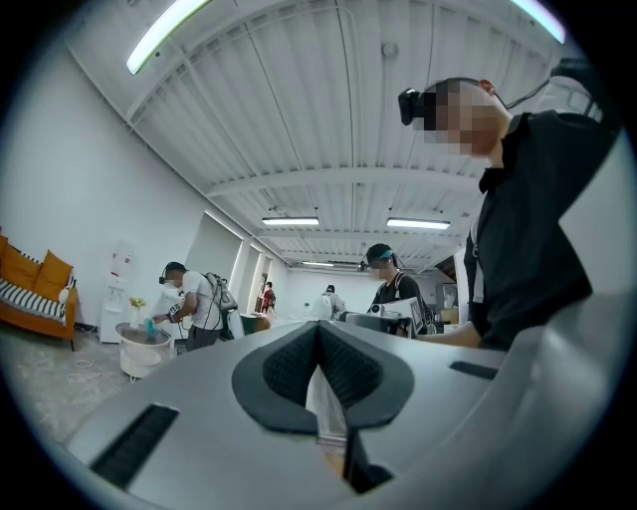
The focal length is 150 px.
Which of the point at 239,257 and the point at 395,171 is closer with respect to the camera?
the point at 395,171

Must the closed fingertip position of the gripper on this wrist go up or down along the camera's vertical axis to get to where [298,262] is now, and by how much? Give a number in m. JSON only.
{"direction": "down", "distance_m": 0.437}

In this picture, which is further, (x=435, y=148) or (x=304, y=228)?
(x=304, y=228)

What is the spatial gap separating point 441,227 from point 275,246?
14.980 feet

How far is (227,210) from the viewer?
2998 mm

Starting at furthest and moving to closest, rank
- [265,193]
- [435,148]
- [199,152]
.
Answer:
[265,193], [199,152], [435,148]

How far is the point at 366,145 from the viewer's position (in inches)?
59.64

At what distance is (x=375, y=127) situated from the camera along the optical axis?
128.6 centimetres

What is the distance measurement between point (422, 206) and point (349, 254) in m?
2.848

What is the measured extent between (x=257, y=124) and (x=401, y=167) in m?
1.896

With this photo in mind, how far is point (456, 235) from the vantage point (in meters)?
2.940

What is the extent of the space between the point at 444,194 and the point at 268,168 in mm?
2830

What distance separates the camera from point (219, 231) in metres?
3.130

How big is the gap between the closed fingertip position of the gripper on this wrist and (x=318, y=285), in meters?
4.860

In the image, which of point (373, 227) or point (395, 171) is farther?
point (373, 227)

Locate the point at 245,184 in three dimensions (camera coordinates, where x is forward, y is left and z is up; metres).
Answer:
(2.195, 1.165, 1.037)

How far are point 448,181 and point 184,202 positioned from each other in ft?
13.895

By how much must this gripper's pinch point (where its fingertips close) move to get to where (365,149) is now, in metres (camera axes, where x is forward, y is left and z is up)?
(1.456, -0.581, 1.241)

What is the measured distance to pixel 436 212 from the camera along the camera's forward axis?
7.751 ft

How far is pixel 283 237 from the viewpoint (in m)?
3.989

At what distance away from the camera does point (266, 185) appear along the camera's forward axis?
213.0cm

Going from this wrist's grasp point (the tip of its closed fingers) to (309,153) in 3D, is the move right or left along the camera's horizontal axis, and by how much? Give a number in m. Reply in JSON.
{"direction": "left", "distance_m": 0.110}

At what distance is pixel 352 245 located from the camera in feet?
14.113

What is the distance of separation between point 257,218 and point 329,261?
263.5 centimetres

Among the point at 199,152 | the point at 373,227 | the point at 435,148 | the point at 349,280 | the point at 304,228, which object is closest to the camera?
the point at 435,148

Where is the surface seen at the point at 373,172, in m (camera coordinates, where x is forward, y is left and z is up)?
(1.764, -0.742, 0.988)

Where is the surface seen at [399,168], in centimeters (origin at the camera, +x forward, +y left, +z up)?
(170.3, -109.9, 105.8)
